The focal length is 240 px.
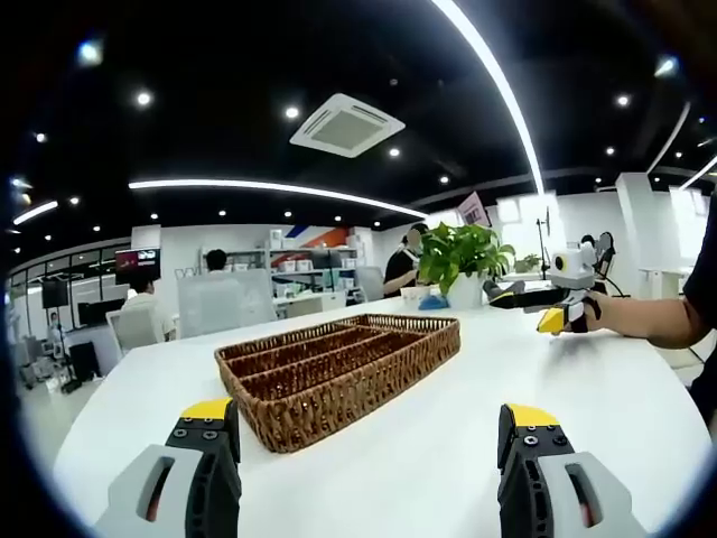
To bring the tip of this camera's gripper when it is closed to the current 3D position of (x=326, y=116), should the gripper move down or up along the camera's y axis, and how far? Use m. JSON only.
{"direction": "up", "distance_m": 1.659}

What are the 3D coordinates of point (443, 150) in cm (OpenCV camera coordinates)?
(91.3, -176.2, 251.4)

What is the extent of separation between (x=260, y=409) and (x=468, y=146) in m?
3.178

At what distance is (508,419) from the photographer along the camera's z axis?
8.1 centimetres

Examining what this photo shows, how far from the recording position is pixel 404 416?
8.79 inches

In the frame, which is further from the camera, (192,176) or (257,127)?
(192,176)

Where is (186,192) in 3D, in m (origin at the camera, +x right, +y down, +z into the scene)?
(-2.935, -1.561, 2.667)

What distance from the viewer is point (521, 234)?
377.9cm

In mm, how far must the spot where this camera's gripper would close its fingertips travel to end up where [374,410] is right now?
136

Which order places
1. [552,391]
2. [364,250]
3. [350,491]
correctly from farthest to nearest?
[364,250] → [552,391] → [350,491]

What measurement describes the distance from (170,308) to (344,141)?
3735 millimetres

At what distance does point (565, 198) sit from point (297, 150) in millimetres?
4755

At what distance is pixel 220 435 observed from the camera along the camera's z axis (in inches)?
2.54

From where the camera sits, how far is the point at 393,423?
211 millimetres

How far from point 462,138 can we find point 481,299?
2.437 m

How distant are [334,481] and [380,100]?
2.504 metres

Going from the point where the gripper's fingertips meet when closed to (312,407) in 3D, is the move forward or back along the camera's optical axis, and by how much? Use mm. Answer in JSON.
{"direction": "forward", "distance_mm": 44}

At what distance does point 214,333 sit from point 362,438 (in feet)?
3.064

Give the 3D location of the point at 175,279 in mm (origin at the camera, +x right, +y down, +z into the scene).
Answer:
(-3416, -186, 3084)

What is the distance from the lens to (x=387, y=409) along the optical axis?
24.0 centimetres

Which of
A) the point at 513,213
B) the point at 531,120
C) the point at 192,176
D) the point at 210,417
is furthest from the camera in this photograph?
the point at 513,213

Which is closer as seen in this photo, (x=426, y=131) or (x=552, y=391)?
(x=552, y=391)

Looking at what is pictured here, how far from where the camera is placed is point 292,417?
157 mm

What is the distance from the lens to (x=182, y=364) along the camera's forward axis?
0.370 m

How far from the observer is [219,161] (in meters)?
2.216

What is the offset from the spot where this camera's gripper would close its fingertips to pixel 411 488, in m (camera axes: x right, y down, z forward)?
(0.029, 0.079, -0.011)
